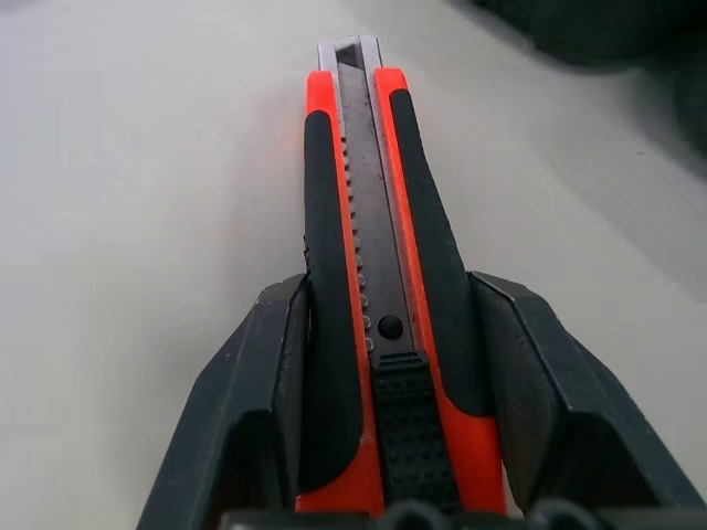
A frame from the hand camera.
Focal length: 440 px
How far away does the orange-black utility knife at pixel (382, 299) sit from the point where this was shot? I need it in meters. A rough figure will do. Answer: 0.09 meters
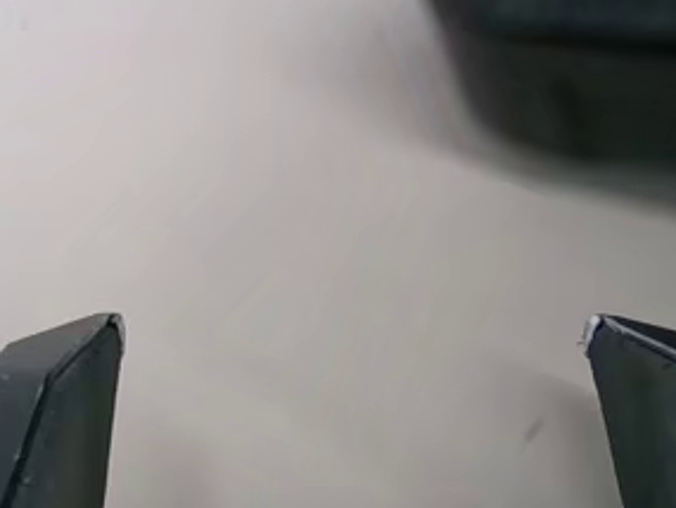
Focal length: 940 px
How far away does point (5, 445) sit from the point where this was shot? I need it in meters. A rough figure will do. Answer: 0.07 meters
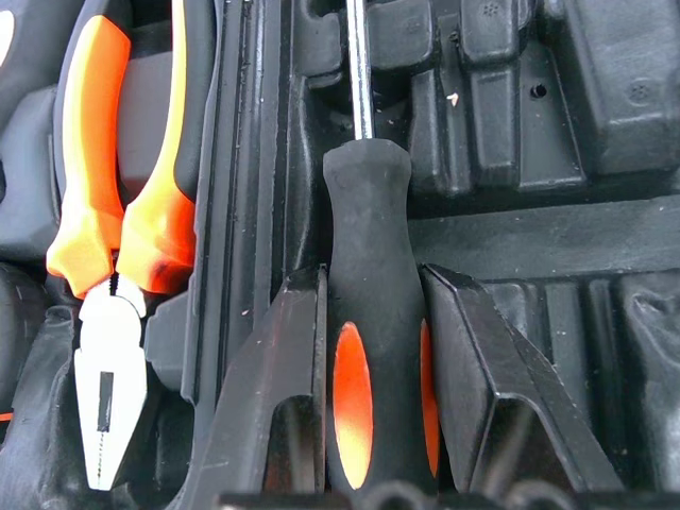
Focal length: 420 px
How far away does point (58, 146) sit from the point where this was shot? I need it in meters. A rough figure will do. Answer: 0.13 meters
